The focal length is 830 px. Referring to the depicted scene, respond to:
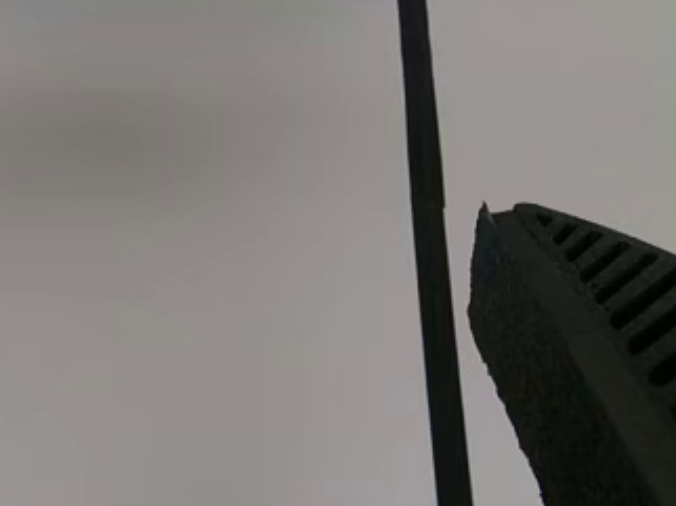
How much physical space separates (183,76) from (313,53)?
83 millimetres

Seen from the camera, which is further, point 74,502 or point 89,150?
point 89,150

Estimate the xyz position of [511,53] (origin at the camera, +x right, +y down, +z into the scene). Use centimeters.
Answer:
(10.9, -12.7, 52.8)

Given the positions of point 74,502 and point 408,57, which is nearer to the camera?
point 74,502

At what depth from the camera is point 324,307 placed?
45.7 centimetres

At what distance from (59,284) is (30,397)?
2.44 inches

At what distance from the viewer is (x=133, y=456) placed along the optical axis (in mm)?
418

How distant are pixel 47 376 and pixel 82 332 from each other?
29 mm

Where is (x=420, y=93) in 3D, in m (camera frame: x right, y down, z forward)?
(0.050, -0.099, 0.510)

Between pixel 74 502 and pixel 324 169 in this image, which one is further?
pixel 324 169

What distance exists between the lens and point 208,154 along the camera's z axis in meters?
0.479

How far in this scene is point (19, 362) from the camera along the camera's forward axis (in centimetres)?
42.6

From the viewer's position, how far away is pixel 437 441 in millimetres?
440

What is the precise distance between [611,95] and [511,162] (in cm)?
8.4

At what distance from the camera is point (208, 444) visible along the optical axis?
42.5cm

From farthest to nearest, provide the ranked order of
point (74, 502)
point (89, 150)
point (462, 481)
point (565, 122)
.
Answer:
1. point (565, 122)
2. point (89, 150)
3. point (462, 481)
4. point (74, 502)

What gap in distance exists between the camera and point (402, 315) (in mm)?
461

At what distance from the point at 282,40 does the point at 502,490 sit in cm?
28.8

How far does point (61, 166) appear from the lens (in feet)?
1.525

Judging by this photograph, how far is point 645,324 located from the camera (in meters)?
0.090

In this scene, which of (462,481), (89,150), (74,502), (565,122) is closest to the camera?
(74,502)

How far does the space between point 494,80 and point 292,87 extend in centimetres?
12.6

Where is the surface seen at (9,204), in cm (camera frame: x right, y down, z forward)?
(-18.7, -2.7, 45.3)
